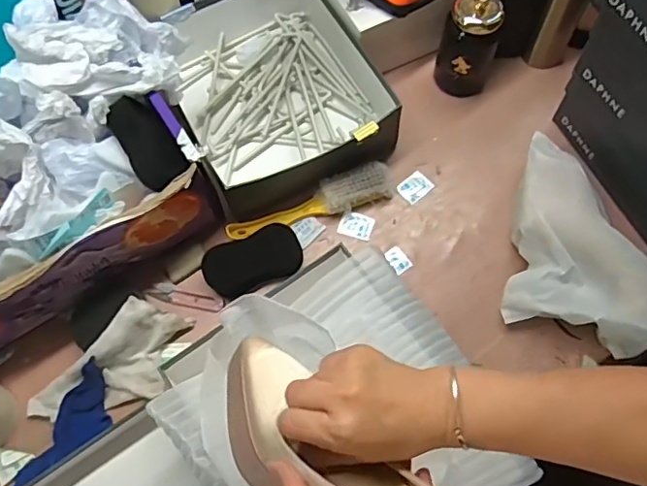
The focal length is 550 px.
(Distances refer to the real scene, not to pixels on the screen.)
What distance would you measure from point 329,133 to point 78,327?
0.423m

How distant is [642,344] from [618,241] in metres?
0.120

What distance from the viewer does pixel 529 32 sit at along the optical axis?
787 mm

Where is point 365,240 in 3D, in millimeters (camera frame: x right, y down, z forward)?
(56, -4, 739)

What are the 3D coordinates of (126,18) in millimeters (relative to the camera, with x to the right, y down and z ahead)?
(-238, -271, 659)

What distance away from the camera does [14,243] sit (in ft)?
1.915

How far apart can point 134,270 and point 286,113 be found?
0.309 m

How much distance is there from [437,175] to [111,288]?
18.35 inches

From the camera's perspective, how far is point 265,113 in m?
0.805

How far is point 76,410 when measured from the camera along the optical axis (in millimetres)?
651

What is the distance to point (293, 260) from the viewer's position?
2.391 ft

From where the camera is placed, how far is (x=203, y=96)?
0.824 metres

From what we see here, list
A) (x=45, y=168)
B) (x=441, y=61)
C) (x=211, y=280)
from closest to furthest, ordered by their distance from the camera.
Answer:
(x=45, y=168) < (x=211, y=280) < (x=441, y=61)

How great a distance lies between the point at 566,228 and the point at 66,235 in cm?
56.7

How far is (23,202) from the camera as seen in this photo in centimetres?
62.9

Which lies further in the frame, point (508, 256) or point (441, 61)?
point (441, 61)

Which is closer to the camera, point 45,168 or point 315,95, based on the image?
point 45,168

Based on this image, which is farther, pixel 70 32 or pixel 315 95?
pixel 315 95

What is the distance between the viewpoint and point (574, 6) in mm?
725

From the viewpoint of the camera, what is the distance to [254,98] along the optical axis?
0.811m

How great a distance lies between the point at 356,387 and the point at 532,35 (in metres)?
0.650

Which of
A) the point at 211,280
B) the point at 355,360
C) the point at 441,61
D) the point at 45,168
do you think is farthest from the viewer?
the point at 441,61

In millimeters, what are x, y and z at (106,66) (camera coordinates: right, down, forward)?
(-252, -205, 635)
